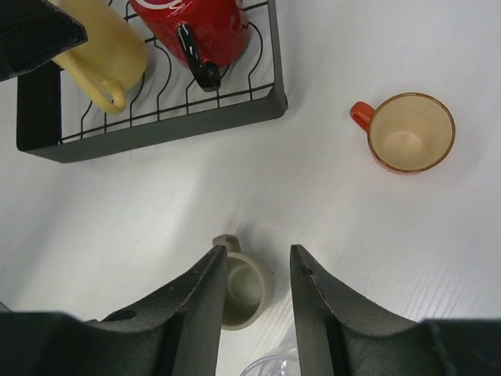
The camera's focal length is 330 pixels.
Does the dish rack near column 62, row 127 appear on the left or right relative to the tool tip?
Answer: left
What side-to-side motion aligns the claw with the orange cup? Answer in mm. No need to be exact.
Answer: 136 to the right
Tell me whether the red mug is left or right of the end effector.
Answer: left
